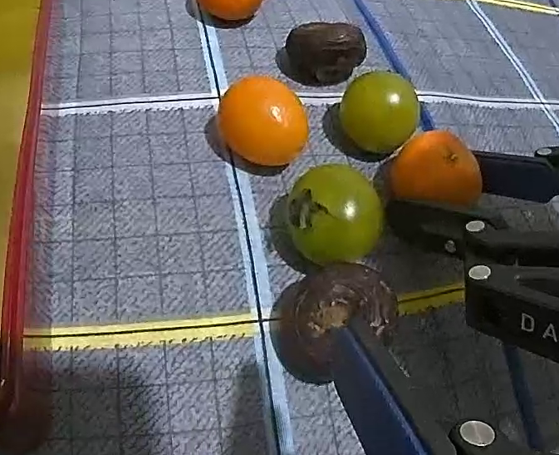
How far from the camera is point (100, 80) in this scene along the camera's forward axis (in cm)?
22.8

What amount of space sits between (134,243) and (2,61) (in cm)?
12.8

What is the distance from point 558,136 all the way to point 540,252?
16.8cm

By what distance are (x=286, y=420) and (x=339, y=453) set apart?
0.073 feet

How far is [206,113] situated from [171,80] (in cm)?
2.7

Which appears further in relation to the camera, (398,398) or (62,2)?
(62,2)

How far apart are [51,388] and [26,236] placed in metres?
0.055

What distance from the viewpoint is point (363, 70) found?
265mm

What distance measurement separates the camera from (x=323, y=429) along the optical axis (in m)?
0.167

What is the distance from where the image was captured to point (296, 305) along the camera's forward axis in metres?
0.170

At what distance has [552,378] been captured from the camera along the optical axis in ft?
0.634

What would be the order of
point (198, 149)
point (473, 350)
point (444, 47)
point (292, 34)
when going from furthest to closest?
point (444, 47)
point (292, 34)
point (198, 149)
point (473, 350)

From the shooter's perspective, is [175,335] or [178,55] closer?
[175,335]

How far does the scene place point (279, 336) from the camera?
18.1cm

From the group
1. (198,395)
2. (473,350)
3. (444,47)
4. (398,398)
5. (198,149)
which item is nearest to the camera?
(398,398)

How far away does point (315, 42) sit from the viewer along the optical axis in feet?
0.760

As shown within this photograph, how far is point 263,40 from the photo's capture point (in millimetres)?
264

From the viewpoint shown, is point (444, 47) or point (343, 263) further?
point (444, 47)

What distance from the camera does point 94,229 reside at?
0.187 m

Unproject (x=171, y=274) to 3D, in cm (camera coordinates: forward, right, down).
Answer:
(18.4, -3.9, 1.8)

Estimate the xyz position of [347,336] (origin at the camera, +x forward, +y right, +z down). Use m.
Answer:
(0.114, 0.016, 0.025)

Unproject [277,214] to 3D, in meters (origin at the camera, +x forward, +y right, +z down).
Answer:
(0.207, -0.001, -0.005)

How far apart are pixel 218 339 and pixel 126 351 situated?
3.2 centimetres
